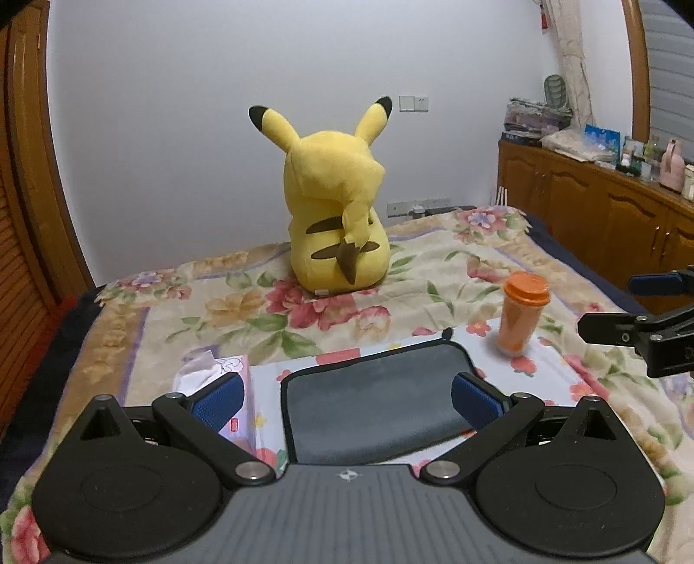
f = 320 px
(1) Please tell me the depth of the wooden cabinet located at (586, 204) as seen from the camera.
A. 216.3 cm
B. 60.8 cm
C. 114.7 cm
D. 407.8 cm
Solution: C
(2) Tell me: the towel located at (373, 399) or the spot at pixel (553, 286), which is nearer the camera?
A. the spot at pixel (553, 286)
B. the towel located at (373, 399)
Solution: B
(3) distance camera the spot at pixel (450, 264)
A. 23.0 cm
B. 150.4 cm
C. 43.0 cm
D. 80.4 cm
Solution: D
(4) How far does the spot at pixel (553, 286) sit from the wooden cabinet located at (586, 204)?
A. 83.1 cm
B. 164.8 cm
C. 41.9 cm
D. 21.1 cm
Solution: A
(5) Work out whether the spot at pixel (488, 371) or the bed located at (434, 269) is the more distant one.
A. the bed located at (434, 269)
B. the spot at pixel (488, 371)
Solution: A
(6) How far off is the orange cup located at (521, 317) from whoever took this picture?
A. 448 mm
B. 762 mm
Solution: A
